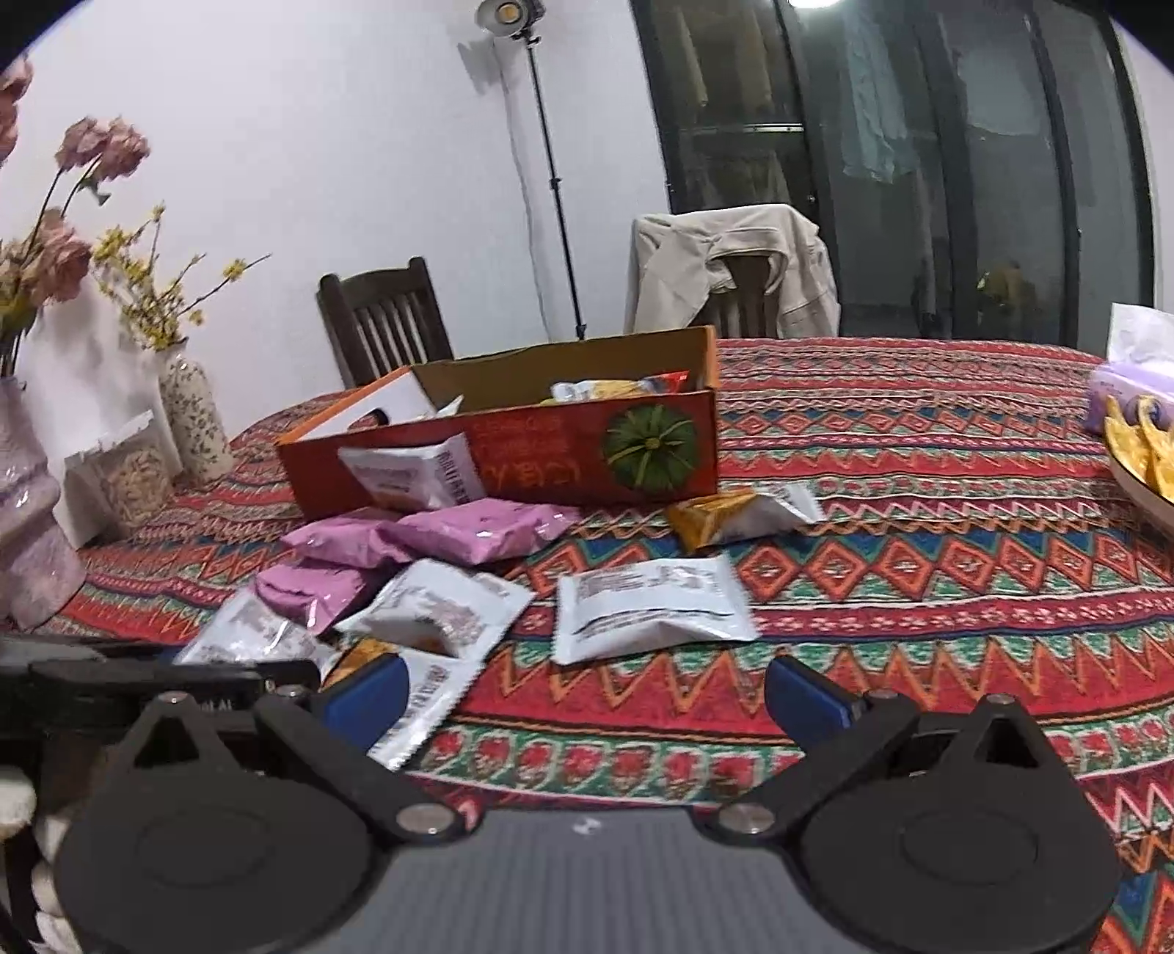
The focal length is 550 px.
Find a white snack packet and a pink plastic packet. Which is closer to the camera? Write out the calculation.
White snack packet: at (658, 604), depth ≈ 23.0 cm
Pink plastic packet: at (470, 534), depth ≈ 26.5 cm
Comparison: 23.0 < 26.5
Closer to the camera: white snack packet
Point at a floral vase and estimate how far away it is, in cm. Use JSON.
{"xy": [189, 405], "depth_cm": 53.9}
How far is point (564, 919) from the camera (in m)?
0.04
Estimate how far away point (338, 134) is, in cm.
88.6
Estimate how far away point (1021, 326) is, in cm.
164.4
